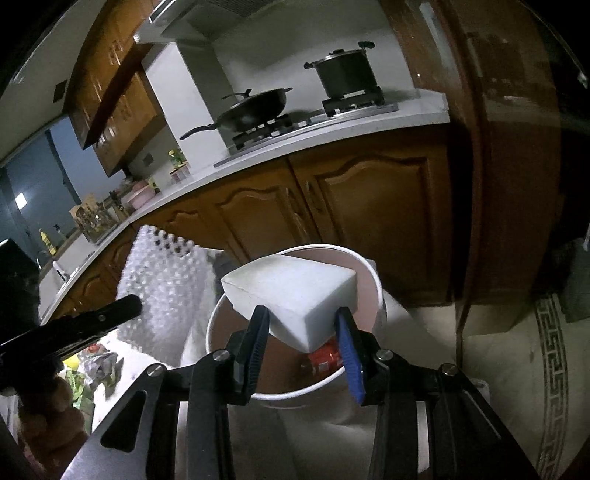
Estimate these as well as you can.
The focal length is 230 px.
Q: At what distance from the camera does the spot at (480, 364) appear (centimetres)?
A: 54.1
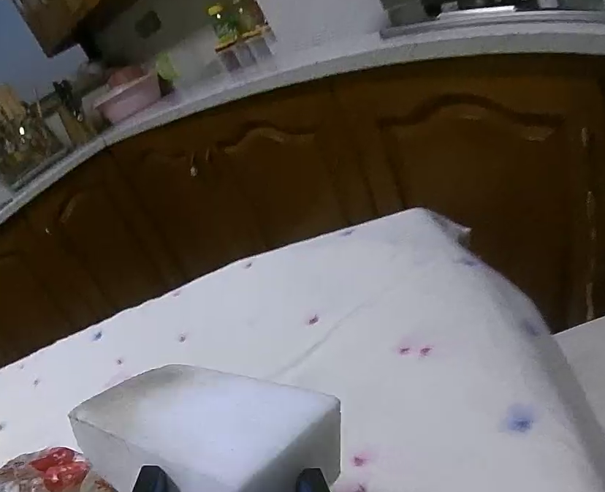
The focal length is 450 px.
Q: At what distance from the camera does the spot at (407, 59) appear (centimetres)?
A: 63.9
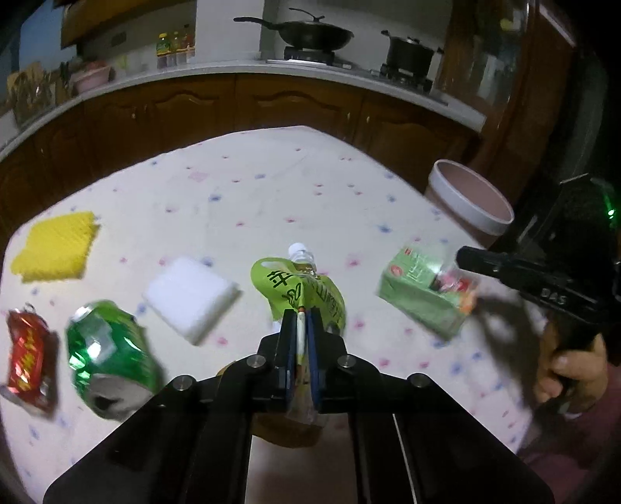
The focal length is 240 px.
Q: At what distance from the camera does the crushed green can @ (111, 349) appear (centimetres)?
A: 12.1
